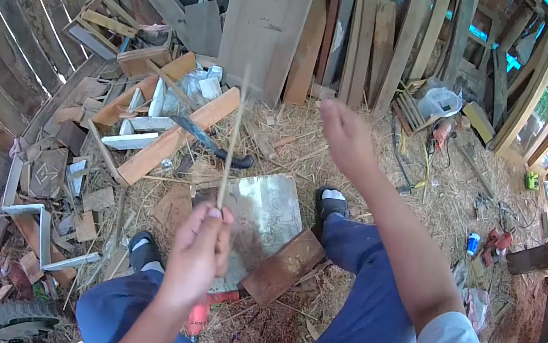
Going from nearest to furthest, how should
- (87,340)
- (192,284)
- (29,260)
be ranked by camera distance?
1. (192,284)
2. (87,340)
3. (29,260)

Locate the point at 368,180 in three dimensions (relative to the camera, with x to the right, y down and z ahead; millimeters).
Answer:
(137, 11, 347)

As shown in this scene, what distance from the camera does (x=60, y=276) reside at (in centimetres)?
69.5

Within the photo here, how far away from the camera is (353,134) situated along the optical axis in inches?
13.40

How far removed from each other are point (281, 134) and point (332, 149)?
706mm

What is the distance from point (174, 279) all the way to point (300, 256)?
50.4 centimetres

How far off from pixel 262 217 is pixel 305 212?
27.0 centimetres

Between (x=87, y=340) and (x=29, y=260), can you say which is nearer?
(x=87, y=340)

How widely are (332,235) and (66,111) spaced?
1.435m

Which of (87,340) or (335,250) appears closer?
(87,340)

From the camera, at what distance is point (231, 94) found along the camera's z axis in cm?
102.7

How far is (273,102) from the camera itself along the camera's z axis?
3.528ft

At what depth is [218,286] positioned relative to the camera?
63.0cm

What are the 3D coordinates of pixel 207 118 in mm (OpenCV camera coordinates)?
(-268, -220, 1000)

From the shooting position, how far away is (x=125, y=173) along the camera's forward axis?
0.831 metres

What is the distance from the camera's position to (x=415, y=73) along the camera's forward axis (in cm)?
104.2

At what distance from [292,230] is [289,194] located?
10.7cm

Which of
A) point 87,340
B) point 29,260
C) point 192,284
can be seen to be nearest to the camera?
point 192,284

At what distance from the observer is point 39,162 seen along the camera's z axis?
81.8 cm

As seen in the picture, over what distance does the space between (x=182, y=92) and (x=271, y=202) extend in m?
0.722

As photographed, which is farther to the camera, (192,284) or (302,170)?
(302,170)

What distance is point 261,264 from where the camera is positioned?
26.27 inches

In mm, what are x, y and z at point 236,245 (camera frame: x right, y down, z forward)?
(-101, 202, 670)
